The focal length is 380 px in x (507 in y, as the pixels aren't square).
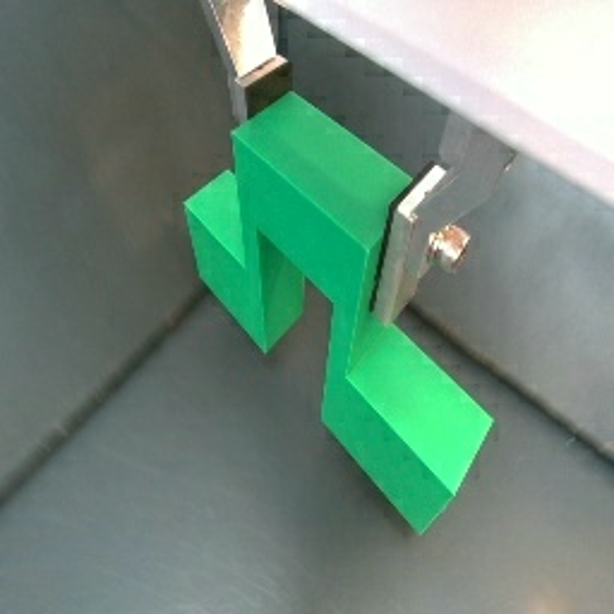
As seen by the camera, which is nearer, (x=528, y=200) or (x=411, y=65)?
(x=411, y=65)

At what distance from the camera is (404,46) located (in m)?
0.070

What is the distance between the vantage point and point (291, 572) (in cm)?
18.2

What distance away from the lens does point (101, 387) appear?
0.708ft

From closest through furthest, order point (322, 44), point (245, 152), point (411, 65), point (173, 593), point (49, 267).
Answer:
point (411, 65) → point (245, 152) → point (173, 593) → point (49, 267) → point (322, 44)

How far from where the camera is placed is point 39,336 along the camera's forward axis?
0.199m

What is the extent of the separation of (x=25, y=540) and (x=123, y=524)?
0.156 feet

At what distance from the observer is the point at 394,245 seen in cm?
11.7

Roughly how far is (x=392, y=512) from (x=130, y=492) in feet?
0.453

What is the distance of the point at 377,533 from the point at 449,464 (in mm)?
61

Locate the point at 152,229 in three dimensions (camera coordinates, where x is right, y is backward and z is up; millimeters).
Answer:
(-92, -235, 38)

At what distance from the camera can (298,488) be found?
0.659 feet

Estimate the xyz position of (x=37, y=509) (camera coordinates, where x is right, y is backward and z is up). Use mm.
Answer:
(-136, -193, -78)

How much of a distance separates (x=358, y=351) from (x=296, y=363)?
0.083 metres

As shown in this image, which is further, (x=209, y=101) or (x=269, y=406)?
(x=209, y=101)

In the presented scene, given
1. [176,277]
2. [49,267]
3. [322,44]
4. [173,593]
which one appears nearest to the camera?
[173,593]

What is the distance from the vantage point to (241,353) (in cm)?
23.9

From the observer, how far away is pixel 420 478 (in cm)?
15.5

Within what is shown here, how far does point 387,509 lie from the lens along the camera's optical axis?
196 mm

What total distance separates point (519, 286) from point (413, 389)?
0.106 meters

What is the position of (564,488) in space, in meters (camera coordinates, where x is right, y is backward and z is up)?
(0.144, -0.202, -0.073)

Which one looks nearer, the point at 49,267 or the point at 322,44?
the point at 49,267

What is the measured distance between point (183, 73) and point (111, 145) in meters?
0.061
